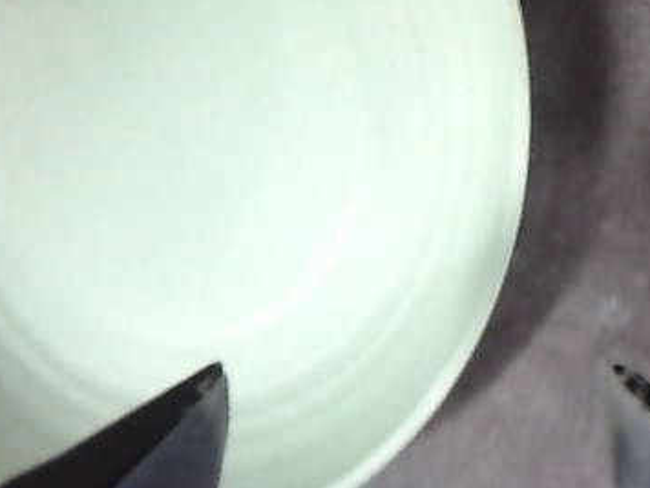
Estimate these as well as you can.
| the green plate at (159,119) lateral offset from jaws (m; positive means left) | 0.069 |
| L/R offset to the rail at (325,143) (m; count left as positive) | Rail not visible. |
